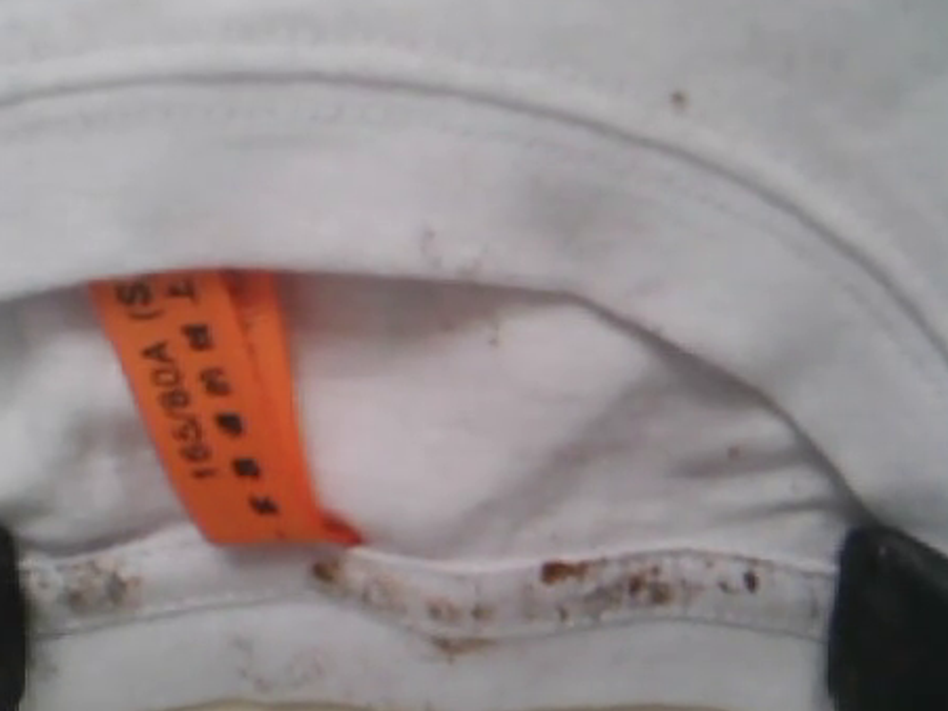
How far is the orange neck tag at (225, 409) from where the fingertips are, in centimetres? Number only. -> 3.5
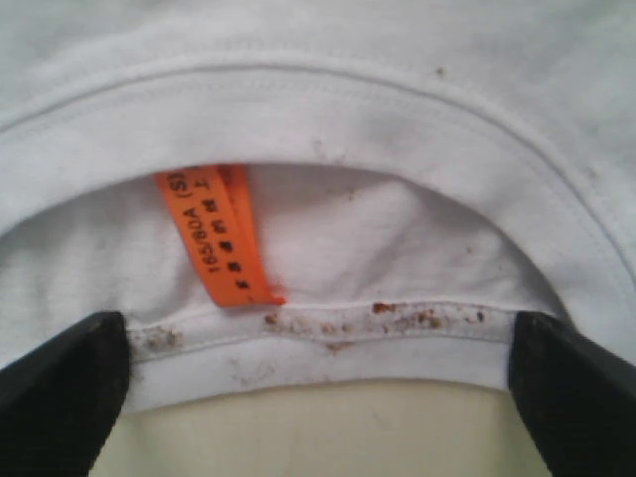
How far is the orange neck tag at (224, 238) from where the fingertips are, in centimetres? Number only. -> 3.8
